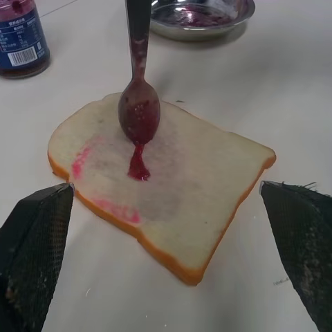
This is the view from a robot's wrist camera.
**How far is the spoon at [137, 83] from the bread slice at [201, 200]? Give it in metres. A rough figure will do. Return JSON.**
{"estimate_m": 0.07}

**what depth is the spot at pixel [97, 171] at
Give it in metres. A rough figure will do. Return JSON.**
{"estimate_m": 0.16}

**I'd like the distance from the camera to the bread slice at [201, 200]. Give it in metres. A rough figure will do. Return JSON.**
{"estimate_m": 0.16}

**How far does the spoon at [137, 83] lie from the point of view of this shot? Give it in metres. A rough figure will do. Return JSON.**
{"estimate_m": 0.15}

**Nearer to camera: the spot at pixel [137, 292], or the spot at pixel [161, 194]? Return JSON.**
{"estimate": "spot at pixel [137, 292]"}

